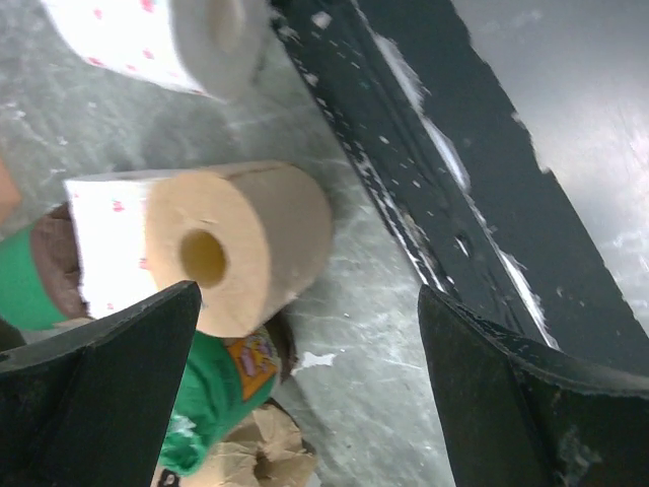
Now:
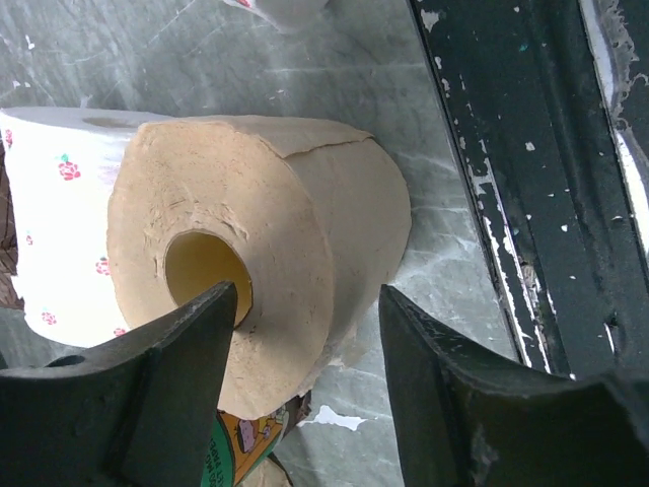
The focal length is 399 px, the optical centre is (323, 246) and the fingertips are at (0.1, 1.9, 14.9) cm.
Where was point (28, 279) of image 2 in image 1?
[93, 284]
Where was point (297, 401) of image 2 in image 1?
[285, 350]
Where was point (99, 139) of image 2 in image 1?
[135, 184]
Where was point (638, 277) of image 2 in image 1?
[463, 203]
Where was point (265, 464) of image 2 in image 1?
[273, 410]
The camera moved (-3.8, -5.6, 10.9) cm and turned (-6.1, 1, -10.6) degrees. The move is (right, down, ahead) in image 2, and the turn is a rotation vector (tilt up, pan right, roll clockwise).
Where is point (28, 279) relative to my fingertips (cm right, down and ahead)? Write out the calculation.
Match in image 1: (93, 284)
Lens distortion: small
Without the rotation = (93, 284) rotated by (6.1, -1, 10.6) degrees = (84, 198)
Disparity in y = 198 − 279 = -81 px
Pixels from centre = 198 − 246 = -48 px
Depth = (focal length × move down − pixels from centre × move ahead) / disparity = (399 × (-5.6) − (-48) × 10.9) / (-81) = (-2234.4 − (-523.2)) / (-81) = -1711.2 / (-81) = 21.1 cm
Right of the camera ≈ -15.8 cm
Down from the camera ≈ 1.8 cm
Offset = (right, down, depth) − fingertips = (-15.8, 1.8, 21.1) − (0.1, 1.9, 14.9) = (-15.9, -0.1, 6.2) cm
Between the fingers? no
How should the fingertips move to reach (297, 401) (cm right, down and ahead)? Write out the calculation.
Match in image 1: (285, 350)
Lens distortion: small
Without the rotation = (285, 350) rotated by (6.1, -1, 10.6) degrees = (265, 297)
Disparity in y = 297 − 401 = -104 px
Pixels from centre = 297 − 246 = 51 px
Depth = (focal length × move down − pixels from centre × move ahead) / disparity = (399 × (-5.6) − 51 × 10.9) / (-104) = (-2234.4 − 555.9) / (-104) = -2790.3 / (-104) = 26.8 cm
Right of the camera = (x − centre x) × depth / focal length = (297 − 323) × 26.8 / 399 = -1.7 cm
Down from the camera = (y − centre y) × depth / focal length = (401 − 246) × 26.8 / 399 = 10.4 cm
Offset = (right, down, depth) − fingertips = (-1.7, 10.4, 26.8) − (0.1, 1.9, 14.9) = (-1.8, 8.5, 11.9) cm
Between the fingers? no
